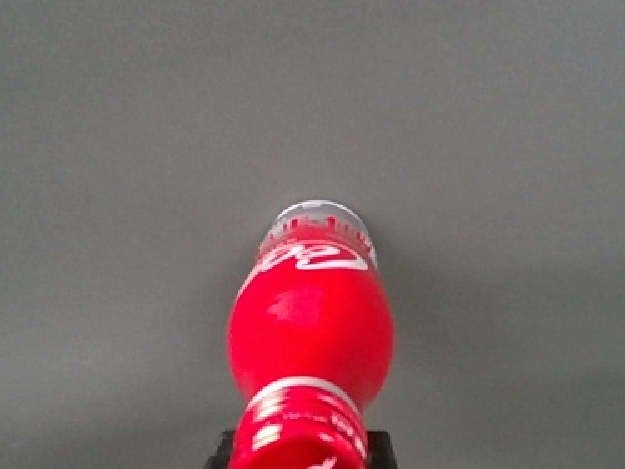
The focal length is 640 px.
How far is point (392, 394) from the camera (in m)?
0.331
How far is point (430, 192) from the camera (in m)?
0.308
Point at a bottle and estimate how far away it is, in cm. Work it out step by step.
Position in the image: (309, 329)
Edge pixels: (232, 370), (387, 370)
Span in pixels = 387 - 232 = 155 px
Actual span ≈ 4.1 cm
Depth = focal length · actual span / span in pixels = 640 · 4.1 / 155 = 16.9 cm
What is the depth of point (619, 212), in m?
0.318
